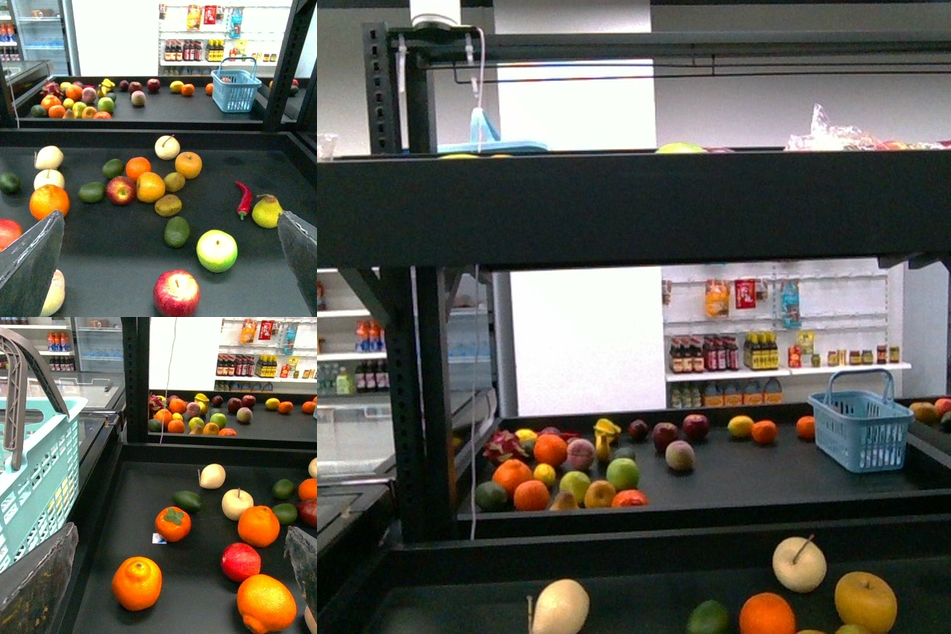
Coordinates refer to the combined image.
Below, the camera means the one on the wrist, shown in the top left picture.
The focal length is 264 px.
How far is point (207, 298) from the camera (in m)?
0.50
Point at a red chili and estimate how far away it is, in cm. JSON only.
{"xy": [244, 199], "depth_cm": 71.7}
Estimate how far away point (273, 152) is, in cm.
96.4
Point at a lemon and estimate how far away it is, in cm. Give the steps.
Pixel: (267, 211)
Endpoints: (261, 227), (272, 194)
Span in pixels = sqrt((272 - 261)**2 + (227 - 194)**2) = 35 px
Real span ~ 8.5 cm
Depth = focal length * real span / span in pixels = 264 * 8.5 / 35 = 64.1 cm
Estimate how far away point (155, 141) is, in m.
0.98
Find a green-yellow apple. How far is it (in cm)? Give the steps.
Pixel: (217, 250)
Endpoints: (199, 239), (234, 262)
Span in pixels = sqrt((234 - 199)**2 + (262 - 239)**2) = 42 px
Real span ~ 8.1 cm
Depth = focal length * real span / span in pixels = 264 * 8.1 / 42 = 50.9 cm
